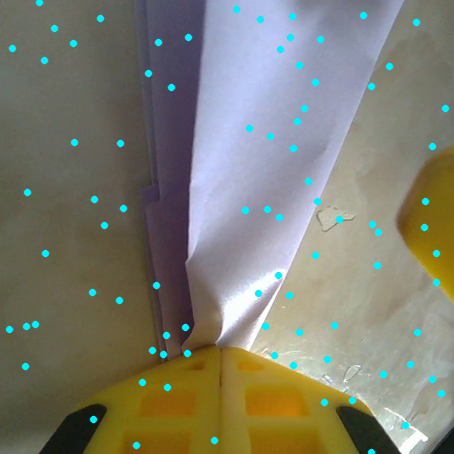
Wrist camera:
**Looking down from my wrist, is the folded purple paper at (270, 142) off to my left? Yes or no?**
no

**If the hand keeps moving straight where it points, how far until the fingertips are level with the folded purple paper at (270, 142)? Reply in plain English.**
Close to 12 mm.

